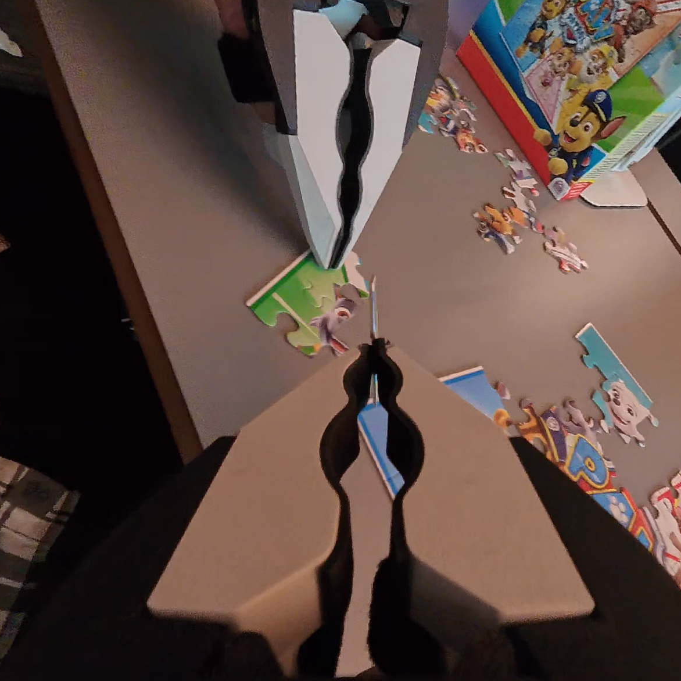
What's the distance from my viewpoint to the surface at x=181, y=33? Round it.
12 inches.
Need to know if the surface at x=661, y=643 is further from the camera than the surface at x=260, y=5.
No.
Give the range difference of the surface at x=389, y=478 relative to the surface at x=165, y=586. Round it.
5 inches.
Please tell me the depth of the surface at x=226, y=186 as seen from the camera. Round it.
10 inches.
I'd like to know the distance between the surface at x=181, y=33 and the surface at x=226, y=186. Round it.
4 inches.
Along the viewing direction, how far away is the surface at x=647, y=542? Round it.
10 inches.
